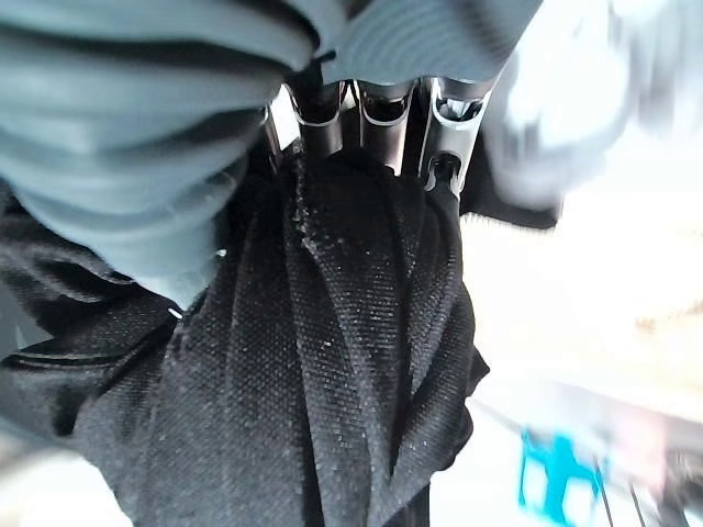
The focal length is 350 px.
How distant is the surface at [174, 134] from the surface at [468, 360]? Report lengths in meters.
~0.059 m
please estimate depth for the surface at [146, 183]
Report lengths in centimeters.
~4.3 cm
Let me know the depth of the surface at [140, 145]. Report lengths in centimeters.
~3.9 cm
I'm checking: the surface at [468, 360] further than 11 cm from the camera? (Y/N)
N
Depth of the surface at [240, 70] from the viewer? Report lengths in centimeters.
~3.9 cm
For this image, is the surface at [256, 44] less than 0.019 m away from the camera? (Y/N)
N
